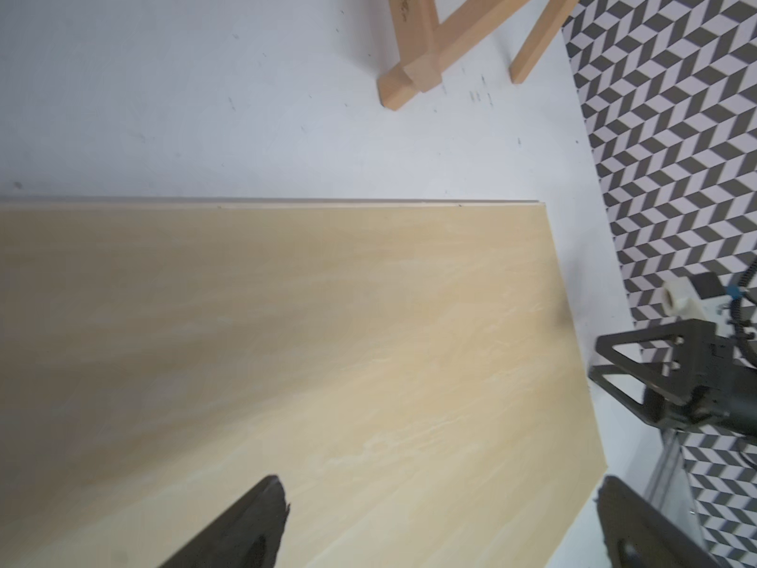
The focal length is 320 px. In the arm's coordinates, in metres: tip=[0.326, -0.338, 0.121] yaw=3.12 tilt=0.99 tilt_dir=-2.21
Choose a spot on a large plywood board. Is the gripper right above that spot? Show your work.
Large plywood board: pixel (288, 343)
Spot straight below the gripper: (292, 441)
Offset right in the picture ~ -0.008 m
Offset up in the picture ~ 0.048 m
Picture right, in the arm's axes = (cos(yaw), sin(yaw)) = (cos(3.12), sin(3.12)) = (-1.000, 0.022)
Picture up, in the arm's axes = (-sin(yaw), cos(yaw)) = (-0.022, -1.000)
Move = offset right * picture right + offset up * picture up = -0.008 * (-1.000, 0.022) + 0.048 * (-0.022, -1.000) = (0.007, -0.048) m
Goal = tip + move = (0.326, -0.338) + (0.007, -0.048) = (0.333, -0.386) m
Length of the move = sqrt(0.007**2 + (-0.048)**2) = 0.049 m
Lined up (within 0.02 m)? 0.049 >= 0.02, so no
